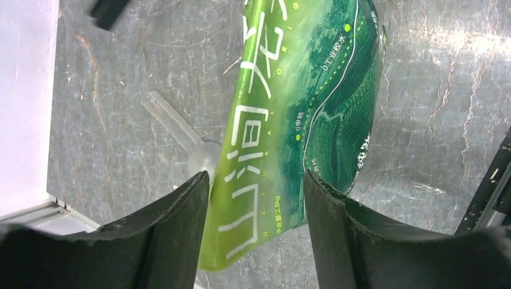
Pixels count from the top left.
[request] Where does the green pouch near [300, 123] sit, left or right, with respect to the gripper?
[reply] For the green pouch near [300, 123], it's right.
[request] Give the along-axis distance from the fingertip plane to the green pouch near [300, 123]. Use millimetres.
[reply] Something like 57 mm.
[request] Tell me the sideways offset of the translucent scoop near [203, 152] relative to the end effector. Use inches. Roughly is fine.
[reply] 3 in to the left to line up with the translucent scoop near [203, 152].
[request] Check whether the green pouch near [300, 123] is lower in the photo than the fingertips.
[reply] No.
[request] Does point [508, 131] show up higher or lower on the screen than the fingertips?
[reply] Point [508, 131] is higher in the camera image.
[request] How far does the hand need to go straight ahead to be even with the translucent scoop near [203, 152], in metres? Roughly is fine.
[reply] Looks like 0.16 m.
